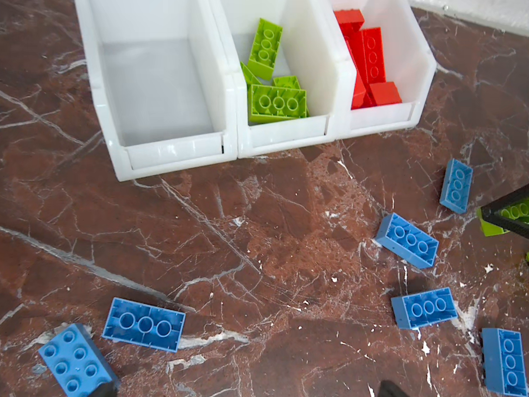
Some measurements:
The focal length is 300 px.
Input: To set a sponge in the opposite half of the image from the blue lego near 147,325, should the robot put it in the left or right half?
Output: Right
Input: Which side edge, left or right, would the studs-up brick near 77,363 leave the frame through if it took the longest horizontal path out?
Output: Right
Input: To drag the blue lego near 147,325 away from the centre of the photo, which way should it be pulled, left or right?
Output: Left
